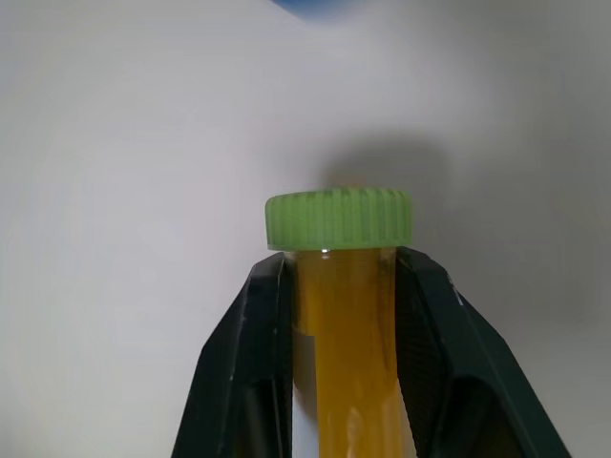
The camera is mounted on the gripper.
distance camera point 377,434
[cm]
~8.2 cm
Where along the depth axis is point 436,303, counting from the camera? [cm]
~6.9 cm
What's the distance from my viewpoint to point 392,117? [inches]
~4.8 in
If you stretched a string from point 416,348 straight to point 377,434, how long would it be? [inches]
~1.0 in
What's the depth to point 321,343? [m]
~0.082 m
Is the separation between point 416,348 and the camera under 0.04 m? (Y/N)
N
